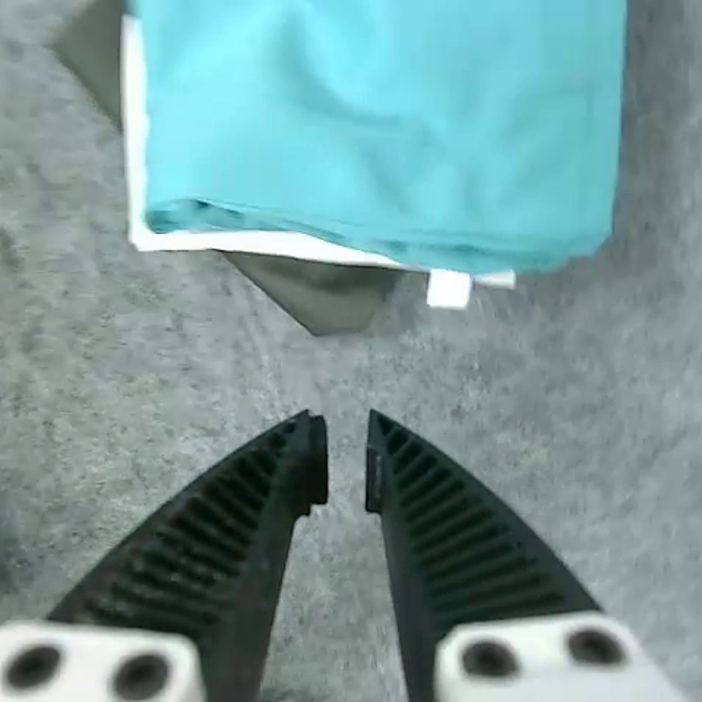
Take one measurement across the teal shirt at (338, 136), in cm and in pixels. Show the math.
True size ≈ 15.2 cm
Edges: (149, 136), (619, 136)
Size in the image = 619 - 149 = 470 px
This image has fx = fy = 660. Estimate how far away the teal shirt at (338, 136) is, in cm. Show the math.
Depth = focal length * true size / size in the image = 660 * 15.2 / 470 = 21.3 cm
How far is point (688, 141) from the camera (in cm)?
28.4
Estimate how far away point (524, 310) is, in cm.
28.4
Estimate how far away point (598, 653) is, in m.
0.078
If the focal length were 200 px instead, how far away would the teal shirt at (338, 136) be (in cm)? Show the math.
Depth = focal length * true size / size in the image = 200 * 15.2 / 470 = 6.5 cm
